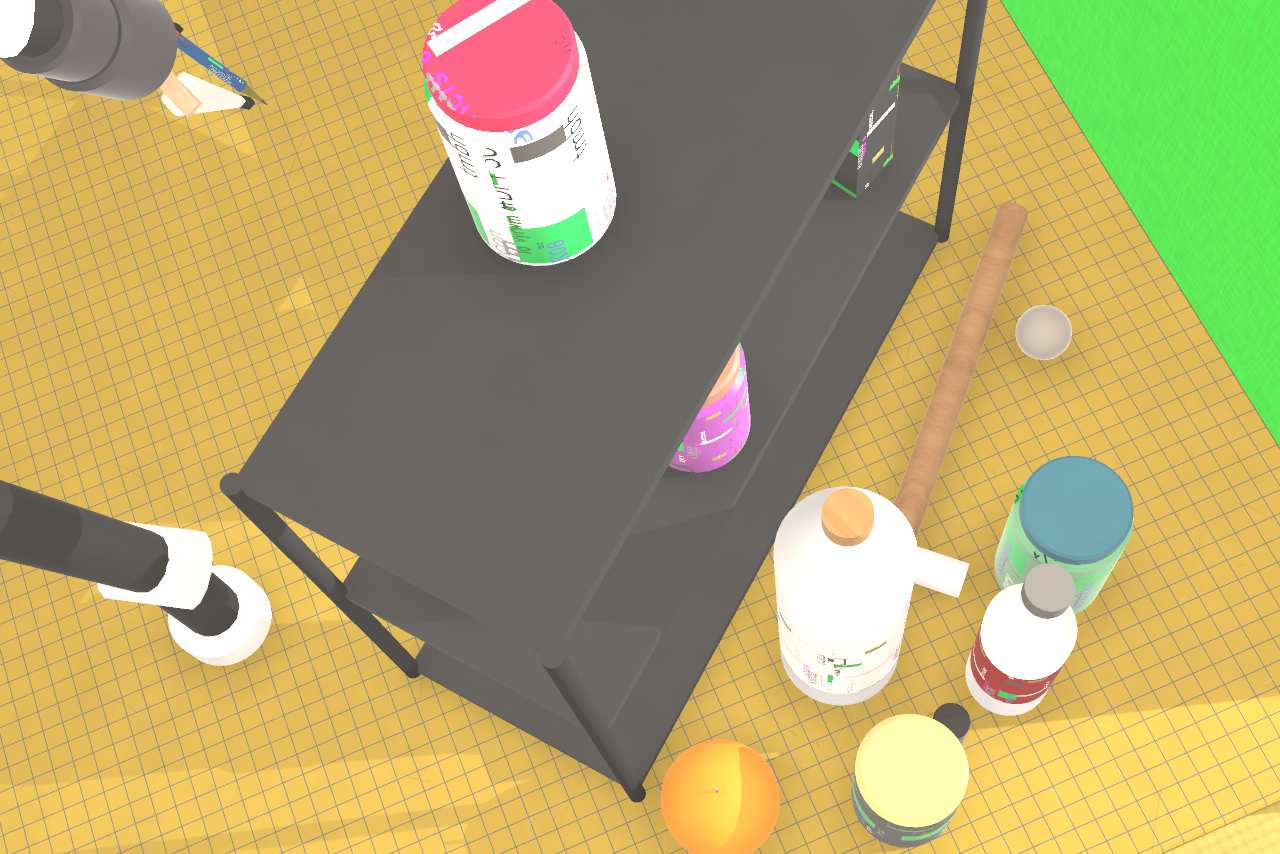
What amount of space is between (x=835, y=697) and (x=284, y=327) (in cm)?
55.1

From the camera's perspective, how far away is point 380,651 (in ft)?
4.076

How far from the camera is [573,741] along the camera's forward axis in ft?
3.904

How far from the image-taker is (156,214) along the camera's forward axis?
4.620ft

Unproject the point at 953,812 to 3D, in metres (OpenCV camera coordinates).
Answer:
(0.206, 0.253, 1.067)

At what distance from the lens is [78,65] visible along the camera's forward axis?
92.4 cm

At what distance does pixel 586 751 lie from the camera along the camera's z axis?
1186 millimetres

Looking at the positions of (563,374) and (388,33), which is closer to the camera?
(563,374)

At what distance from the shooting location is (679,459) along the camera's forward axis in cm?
101.7

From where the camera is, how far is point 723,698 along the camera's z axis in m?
1.203

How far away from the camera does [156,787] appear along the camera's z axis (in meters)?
1.220

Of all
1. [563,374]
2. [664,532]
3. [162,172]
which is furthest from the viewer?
[162,172]

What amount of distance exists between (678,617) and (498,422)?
0.413 metres

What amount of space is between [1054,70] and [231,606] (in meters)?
1.045

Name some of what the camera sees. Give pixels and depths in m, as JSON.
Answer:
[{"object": "ball", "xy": [1043, 332], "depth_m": 1.242}, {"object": "can", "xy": [908, 780], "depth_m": 1.060}]

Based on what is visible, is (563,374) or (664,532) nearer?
(563,374)

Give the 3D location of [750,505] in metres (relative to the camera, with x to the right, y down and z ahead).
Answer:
(0.085, 0.060, 1.244)

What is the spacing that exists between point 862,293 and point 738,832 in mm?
446
